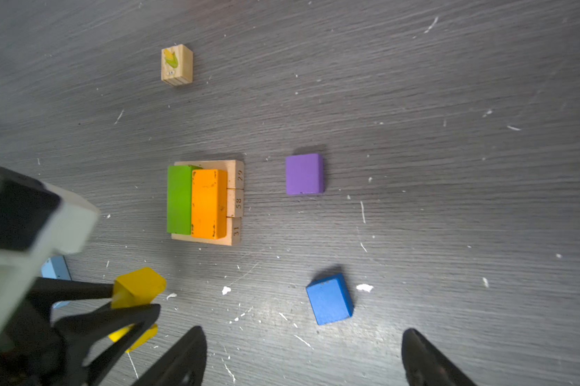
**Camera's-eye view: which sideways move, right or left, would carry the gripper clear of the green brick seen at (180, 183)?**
right

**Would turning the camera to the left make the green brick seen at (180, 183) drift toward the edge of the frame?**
no

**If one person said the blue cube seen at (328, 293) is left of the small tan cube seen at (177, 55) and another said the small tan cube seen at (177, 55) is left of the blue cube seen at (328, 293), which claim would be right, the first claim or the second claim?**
the second claim

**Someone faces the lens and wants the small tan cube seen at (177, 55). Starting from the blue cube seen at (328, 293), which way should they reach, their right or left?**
right

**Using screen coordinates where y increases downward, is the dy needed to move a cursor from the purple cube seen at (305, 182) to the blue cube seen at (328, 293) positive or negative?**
positive

